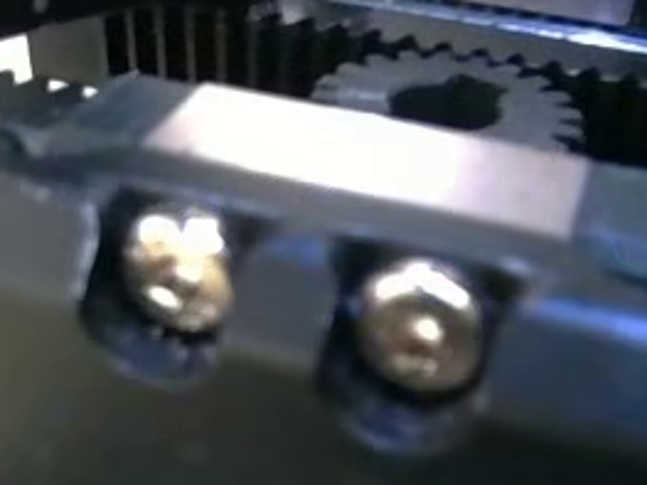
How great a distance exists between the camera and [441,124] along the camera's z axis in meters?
0.08

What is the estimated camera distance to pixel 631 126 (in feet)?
0.25

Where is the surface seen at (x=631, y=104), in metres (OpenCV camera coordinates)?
(0.023, -0.010, 0.074)

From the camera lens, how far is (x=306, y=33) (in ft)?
0.23

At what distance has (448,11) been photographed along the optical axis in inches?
2.79

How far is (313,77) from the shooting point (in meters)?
0.07

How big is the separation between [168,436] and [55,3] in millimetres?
28

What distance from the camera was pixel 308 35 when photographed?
0.227ft

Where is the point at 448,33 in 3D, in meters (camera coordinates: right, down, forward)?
(0.009, -0.014, 0.070)

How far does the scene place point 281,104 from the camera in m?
0.06

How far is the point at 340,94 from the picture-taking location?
0.07 meters

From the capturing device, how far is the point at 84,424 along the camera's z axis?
49 mm

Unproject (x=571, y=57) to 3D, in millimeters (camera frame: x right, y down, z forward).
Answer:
(19, -14, 76)
